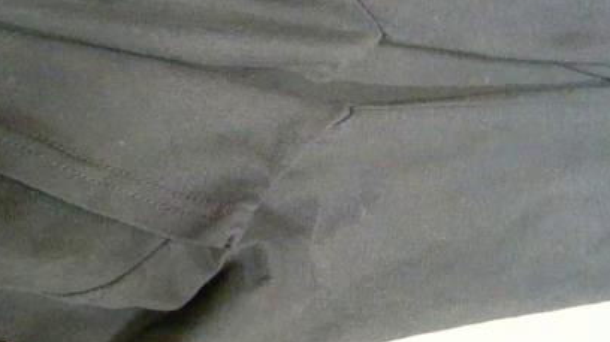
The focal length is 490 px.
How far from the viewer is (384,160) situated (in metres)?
0.253

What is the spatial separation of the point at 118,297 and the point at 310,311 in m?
0.096

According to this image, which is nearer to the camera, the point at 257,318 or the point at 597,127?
the point at 257,318

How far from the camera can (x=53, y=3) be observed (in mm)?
185

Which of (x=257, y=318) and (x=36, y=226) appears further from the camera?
(x=257, y=318)

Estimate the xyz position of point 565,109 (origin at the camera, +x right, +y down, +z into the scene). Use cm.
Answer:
(14.8, -3.5, 29.5)

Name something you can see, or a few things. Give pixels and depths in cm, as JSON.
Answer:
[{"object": "short sleeve", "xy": [45, 138], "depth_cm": 18.9}, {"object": "shirt", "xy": [374, 227], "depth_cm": 25.6}]

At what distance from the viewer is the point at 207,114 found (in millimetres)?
214

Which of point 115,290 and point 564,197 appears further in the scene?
point 564,197

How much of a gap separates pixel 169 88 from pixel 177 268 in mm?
81

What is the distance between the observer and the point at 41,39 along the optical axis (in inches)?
7.26

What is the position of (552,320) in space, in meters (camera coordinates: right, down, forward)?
(0.156, 0.095, 0.318)

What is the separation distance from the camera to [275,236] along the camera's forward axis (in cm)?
23.5

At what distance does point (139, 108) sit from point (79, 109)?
0.024m

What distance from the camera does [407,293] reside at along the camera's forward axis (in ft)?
0.886

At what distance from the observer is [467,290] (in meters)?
0.285

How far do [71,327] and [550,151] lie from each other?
0.893 feet

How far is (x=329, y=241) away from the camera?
247mm
